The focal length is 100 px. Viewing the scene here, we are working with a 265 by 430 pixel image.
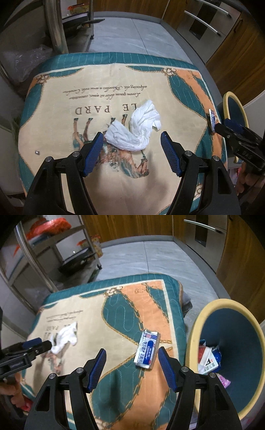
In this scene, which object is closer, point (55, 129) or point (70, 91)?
point (55, 129)

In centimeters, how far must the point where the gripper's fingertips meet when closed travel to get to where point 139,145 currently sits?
2.3

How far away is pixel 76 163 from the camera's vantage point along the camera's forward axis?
0.203 feet

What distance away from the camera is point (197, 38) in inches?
22.54

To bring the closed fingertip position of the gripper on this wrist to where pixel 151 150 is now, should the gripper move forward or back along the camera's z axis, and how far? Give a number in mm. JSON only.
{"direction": "forward", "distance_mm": 23}

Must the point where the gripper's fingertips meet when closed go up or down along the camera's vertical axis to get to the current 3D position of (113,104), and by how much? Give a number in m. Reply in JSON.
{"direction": "up", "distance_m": 0.042}

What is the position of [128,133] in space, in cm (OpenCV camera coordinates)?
(-0.3, 3.4, 13.5)

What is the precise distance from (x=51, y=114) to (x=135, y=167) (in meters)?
0.171

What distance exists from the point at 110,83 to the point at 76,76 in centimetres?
7.7

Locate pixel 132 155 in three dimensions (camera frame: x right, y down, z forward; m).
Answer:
(0.002, 0.072, 0.145)

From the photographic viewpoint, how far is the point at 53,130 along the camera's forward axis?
5.26 inches

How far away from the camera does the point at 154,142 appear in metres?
0.160

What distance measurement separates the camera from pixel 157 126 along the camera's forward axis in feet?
0.554

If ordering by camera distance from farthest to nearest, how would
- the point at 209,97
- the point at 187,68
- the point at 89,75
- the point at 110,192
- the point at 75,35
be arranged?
the point at 75,35
the point at 187,68
the point at 209,97
the point at 89,75
the point at 110,192

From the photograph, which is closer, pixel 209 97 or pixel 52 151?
pixel 52 151

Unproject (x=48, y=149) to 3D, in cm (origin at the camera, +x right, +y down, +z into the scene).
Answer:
(-13.7, 6.8, 11.8)

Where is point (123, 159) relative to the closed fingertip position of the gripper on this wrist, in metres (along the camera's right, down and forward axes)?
(-0.012, 0.043, 0.009)

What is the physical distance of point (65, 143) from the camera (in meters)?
0.131

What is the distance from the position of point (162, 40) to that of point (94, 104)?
0.995 metres

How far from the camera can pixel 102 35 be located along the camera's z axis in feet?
2.185

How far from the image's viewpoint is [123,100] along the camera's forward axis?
18.3 centimetres

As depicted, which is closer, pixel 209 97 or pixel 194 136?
pixel 194 136

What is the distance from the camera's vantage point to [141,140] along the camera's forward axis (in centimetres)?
14.1

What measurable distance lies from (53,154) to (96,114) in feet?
0.347

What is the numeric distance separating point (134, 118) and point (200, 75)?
273mm

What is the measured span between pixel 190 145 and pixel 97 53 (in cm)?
29.7

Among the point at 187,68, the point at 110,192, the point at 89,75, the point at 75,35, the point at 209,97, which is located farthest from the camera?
the point at 75,35
